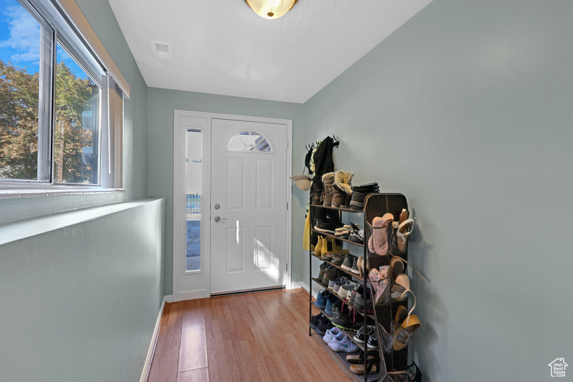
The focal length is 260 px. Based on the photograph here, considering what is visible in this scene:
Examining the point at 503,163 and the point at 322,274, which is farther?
the point at 322,274

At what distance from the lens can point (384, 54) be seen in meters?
1.94

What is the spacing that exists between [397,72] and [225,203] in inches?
85.8

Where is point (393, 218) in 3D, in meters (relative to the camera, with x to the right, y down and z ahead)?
(0.65, 0.17, 1.59)

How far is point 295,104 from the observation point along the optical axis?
132 inches

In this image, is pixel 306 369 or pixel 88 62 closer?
pixel 88 62

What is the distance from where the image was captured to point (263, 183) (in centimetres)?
323

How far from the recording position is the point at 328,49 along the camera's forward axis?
2092mm

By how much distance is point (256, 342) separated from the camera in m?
2.14

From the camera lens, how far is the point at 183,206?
2.96 meters

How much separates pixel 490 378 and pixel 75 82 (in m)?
2.40

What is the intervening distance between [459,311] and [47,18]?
226 cm

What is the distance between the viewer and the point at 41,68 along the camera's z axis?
953 mm

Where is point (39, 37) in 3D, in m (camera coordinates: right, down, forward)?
(-0.90, -0.56, 0.95)

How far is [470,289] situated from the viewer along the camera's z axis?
1343mm

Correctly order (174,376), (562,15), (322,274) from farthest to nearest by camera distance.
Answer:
1. (322,274)
2. (174,376)
3. (562,15)

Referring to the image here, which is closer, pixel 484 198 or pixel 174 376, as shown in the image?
pixel 484 198

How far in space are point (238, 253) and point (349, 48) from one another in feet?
7.86

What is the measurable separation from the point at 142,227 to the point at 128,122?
94 cm

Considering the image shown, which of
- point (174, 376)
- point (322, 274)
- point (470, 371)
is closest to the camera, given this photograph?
point (470, 371)

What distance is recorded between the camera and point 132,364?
1.39 m

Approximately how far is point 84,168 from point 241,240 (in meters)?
1.97

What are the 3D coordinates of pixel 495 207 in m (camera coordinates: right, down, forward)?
(0.98, 0.08, 1.23)
